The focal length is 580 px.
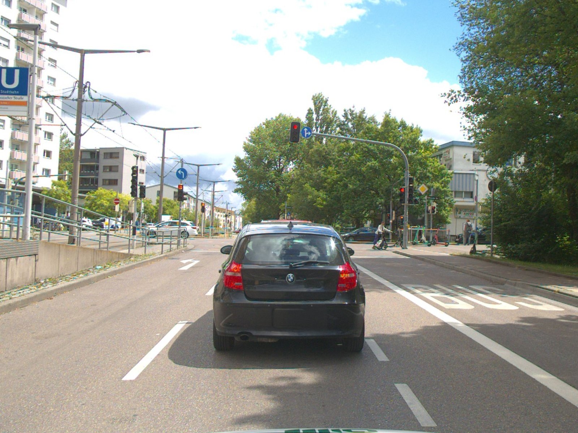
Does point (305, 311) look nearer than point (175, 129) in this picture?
Yes

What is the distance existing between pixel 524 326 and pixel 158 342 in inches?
204

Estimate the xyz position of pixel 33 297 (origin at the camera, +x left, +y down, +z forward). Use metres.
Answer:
(4.30, 1.30, 9.93)

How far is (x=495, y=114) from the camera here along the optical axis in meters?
17.3

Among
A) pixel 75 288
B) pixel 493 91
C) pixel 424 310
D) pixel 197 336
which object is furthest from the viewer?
pixel 493 91

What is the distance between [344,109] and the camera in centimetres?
7302

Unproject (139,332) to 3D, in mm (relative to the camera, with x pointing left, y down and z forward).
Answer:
(1952, 1438, 7650)

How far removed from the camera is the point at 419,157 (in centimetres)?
5658

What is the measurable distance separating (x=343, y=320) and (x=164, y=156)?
49993 millimetres

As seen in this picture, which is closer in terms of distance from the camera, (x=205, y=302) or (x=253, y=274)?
(x=253, y=274)

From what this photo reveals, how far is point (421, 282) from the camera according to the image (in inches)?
574

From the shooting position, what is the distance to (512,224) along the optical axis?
2279 cm

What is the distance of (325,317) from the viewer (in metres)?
5.99

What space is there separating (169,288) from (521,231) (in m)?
15.3

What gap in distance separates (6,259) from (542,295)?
10.5 metres

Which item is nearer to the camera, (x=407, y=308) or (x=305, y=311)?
(x=305, y=311)

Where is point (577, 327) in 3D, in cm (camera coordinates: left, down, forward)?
(-419, 154, 842)

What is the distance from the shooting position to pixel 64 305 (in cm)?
978

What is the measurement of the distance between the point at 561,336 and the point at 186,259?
15672 mm

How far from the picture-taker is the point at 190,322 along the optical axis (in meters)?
8.40

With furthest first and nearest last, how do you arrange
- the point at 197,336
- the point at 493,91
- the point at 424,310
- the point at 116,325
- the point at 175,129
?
the point at 175,129, the point at 493,91, the point at 424,310, the point at 116,325, the point at 197,336

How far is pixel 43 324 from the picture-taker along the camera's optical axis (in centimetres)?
815

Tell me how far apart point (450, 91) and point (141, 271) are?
10.5 m
